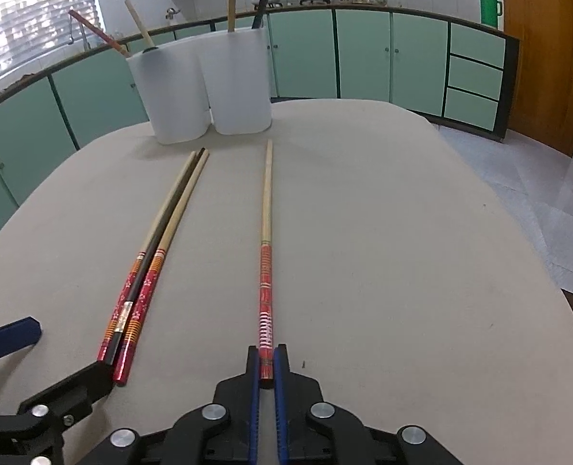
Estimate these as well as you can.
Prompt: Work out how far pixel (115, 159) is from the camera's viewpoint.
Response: Pixel (115, 159) is at a depth of 333 mm.

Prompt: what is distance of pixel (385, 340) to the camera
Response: Pixel (385, 340) sits 123 mm from the camera.

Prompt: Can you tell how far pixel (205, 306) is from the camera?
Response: From where the picture was taken, pixel (205, 306) is about 146 mm away.

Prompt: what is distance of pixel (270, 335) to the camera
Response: The distance between the lens and pixel (270, 335) is 128 mm.

